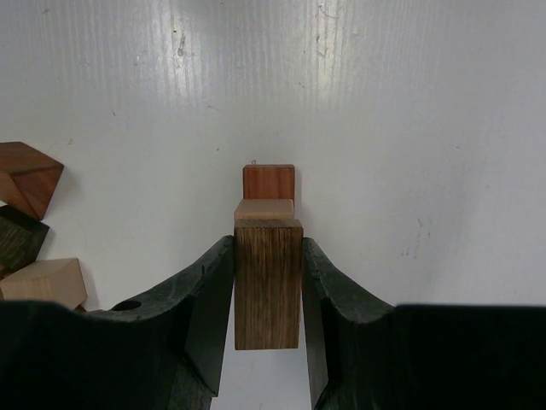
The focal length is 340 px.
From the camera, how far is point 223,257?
0.387 ft

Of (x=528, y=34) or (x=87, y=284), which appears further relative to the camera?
(x=87, y=284)

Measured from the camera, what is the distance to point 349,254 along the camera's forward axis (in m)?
0.22

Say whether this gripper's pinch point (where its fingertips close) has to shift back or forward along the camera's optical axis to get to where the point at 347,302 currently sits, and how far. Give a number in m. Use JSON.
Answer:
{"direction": "back", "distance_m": 0.071}

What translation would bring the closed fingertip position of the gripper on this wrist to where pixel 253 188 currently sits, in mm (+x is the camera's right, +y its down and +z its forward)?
(-10, -27, 43)

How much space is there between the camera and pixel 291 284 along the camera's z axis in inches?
5.82

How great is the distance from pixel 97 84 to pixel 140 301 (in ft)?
0.54

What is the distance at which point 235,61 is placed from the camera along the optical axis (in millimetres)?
189

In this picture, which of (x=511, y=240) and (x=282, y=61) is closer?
(x=282, y=61)

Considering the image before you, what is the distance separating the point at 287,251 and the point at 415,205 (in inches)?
4.10

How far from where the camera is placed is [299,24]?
0.604 feet

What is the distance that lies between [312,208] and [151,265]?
112 millimetres

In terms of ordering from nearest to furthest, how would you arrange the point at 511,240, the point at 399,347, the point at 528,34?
the point at 399,347 < the point at 528,34 < the point at 511,240

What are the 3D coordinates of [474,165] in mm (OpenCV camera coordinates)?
(118, -23, 201)

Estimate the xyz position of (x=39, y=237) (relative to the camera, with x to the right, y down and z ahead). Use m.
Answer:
(-0.152, 0.021, 0.210)

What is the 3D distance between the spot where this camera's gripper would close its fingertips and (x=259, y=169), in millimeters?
58

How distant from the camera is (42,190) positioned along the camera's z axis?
0.648 ft

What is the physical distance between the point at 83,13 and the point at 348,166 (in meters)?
0.17

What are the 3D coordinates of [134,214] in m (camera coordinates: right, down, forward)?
(-0.092, 0.007, 0.212)

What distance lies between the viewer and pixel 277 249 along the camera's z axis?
0.14m

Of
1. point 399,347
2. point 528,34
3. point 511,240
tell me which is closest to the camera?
point 399,347

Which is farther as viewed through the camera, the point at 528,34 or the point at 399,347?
the point at 528,34

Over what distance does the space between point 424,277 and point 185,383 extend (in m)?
0.18

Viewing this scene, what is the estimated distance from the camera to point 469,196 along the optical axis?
0.20 m

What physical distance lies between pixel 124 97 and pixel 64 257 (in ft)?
0.37

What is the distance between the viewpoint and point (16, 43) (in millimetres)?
189

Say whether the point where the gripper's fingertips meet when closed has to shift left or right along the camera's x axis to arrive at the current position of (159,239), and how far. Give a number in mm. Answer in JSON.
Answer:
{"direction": "left", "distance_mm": 72}
